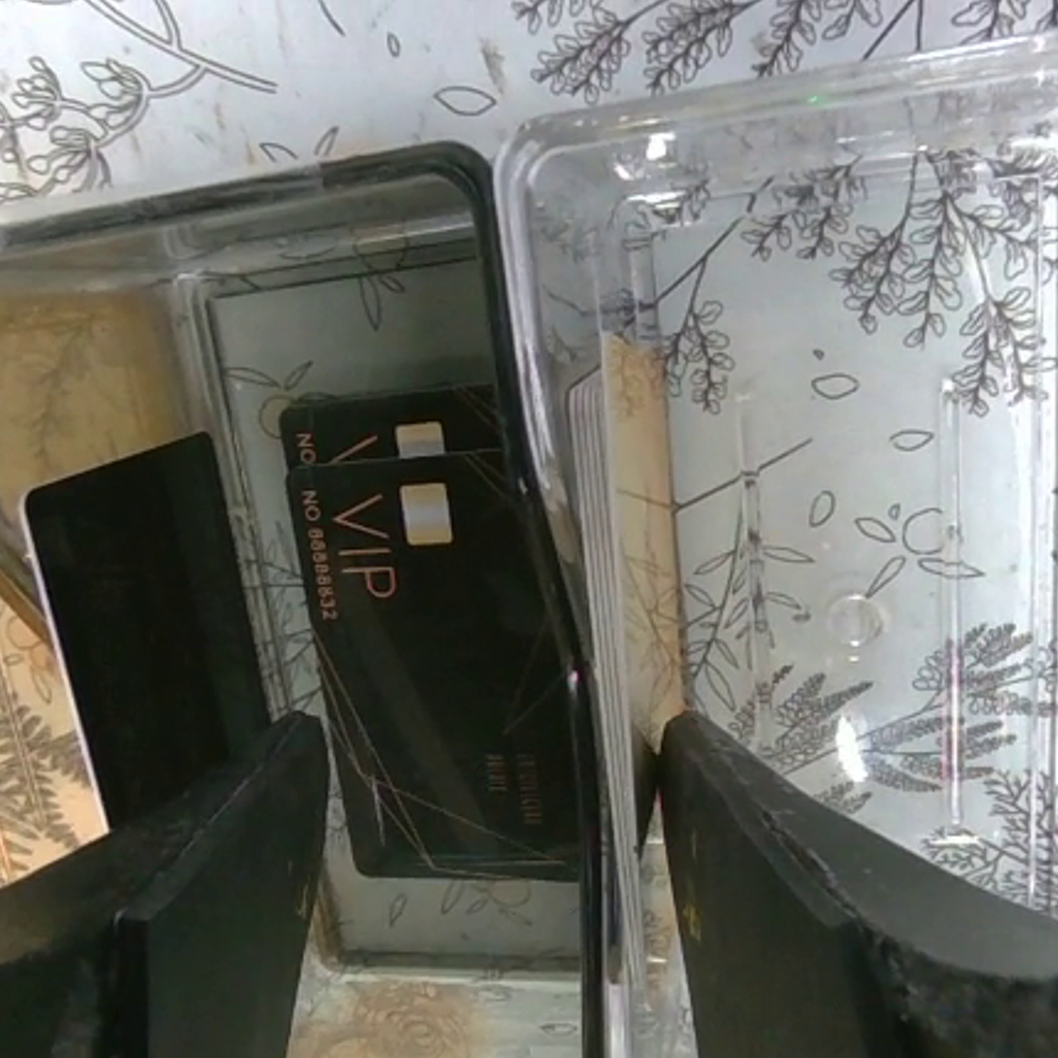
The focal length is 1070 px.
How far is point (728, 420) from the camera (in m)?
0.18
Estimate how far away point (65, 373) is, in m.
0.20
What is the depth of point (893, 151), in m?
0.16
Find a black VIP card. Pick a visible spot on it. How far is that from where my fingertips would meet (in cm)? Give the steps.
Where the fingertips would meet: at (490, 733), depth ≈ 14.9 cm
Black VIP card: at (437, 652), depth ≈ 19.5 cm
Forward = object depth - fingertip depth = 19.5 - 14.9 = 4.6 cm
Right of the fingertips ≈ -1.0 cm
Down from the fingertips ≈ -0.9 cm
Straight-line distance = sqrt(forward^2 + right^2 + down^2) = sqrt(4.6^2 + (-1.0)^2 + (-0.9)^2) = 4.8 cm
